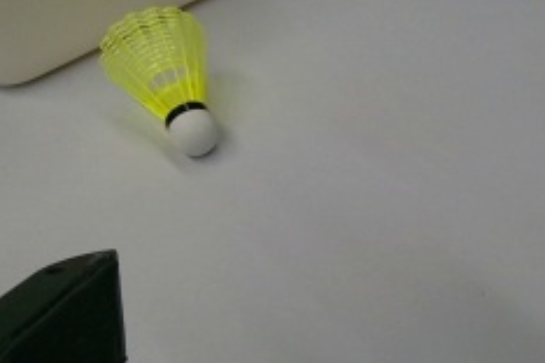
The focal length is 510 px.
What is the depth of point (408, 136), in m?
0.288
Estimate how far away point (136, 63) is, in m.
0.283
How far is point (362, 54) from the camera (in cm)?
34.2
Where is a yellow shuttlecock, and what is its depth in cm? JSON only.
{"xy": [152, 45], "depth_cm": 28.3}
